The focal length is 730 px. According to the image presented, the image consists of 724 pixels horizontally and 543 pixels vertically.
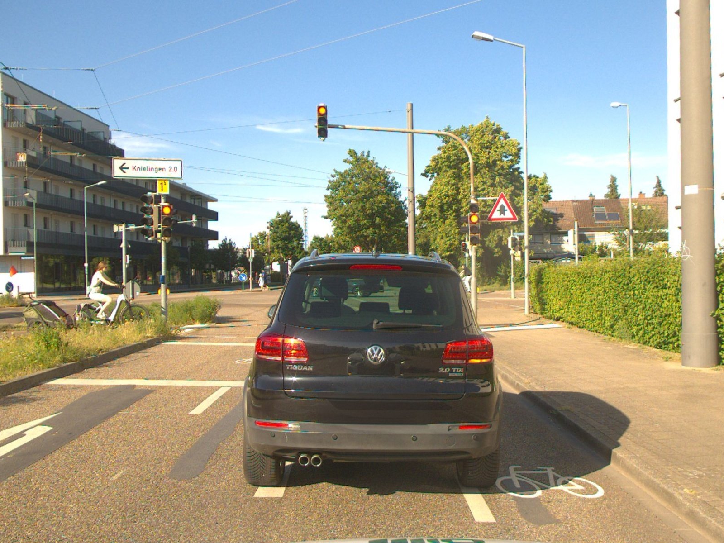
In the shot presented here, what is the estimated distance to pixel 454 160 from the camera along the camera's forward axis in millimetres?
52452

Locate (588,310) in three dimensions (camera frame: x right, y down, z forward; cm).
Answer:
(536, 87, 1711)

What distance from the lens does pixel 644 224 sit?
60.8 m

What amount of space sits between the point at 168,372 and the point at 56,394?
2.26 m

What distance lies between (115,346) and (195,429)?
684cm

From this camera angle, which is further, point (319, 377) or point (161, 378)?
point (161, 378)

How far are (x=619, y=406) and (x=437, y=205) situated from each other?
41080 millimetres

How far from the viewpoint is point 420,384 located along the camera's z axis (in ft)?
15.2

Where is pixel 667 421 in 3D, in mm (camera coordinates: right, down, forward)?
(2943, 1376, 6956)

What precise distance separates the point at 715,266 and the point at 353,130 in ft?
37.0

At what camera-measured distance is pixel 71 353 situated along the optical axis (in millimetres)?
11578

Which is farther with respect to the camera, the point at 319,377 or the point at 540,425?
the point at 540,425

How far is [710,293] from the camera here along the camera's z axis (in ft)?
34.6

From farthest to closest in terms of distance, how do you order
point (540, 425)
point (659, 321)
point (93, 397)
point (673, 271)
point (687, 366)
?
point (659, 321) > point (673, 271) > point (687, 366) > point (93, 397) > point (540, 425)

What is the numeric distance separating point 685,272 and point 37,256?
178ft

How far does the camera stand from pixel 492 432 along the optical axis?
187 inches

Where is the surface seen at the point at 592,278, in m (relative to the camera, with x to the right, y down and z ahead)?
(5.37, 0.17, 16.85)

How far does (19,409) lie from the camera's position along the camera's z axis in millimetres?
8220

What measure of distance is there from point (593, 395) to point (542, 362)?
325 centimetres

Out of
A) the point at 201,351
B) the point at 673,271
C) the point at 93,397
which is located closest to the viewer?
the point at 93,397

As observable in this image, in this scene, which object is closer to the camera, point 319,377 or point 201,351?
point 319,377

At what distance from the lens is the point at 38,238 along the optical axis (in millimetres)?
61737

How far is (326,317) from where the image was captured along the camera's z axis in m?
4.69
